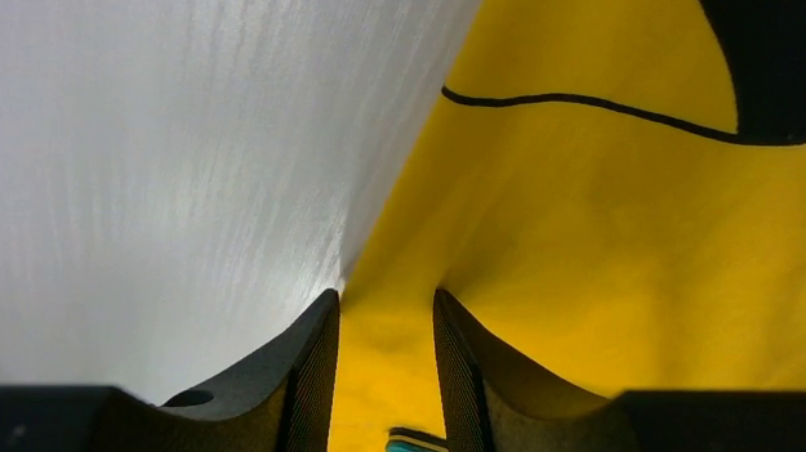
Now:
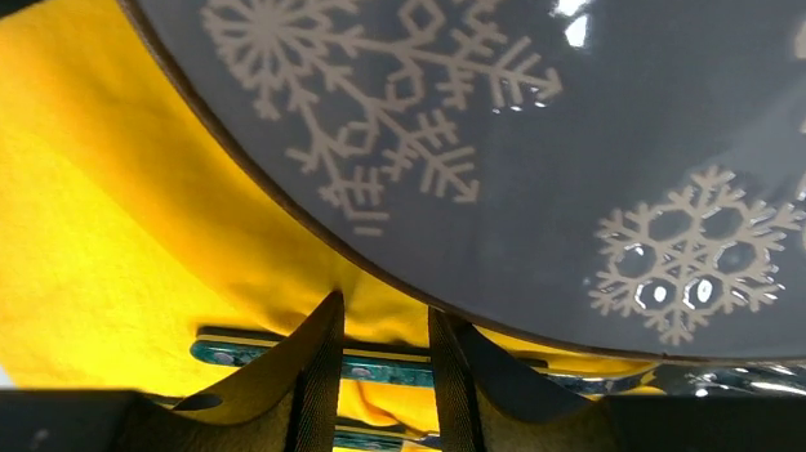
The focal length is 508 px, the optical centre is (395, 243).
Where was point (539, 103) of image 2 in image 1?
out of view
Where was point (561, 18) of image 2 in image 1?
out of view
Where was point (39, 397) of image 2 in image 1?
on the gripper
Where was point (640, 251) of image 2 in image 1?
out of view
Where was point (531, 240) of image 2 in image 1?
out of view
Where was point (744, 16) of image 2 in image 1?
out of view
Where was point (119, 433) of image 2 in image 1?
on the gripper
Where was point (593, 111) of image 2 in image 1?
out of view
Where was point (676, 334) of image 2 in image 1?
out of view
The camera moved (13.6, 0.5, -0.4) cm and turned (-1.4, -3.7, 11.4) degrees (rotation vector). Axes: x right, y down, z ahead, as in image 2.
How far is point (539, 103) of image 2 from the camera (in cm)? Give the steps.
In image 1: out of view, so can't triangulate
Depth by eye ~ 9.0 cm
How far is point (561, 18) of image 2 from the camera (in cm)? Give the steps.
In image 1: out of view, so can't triangulate
Depth by eye ~ 8.1 cm
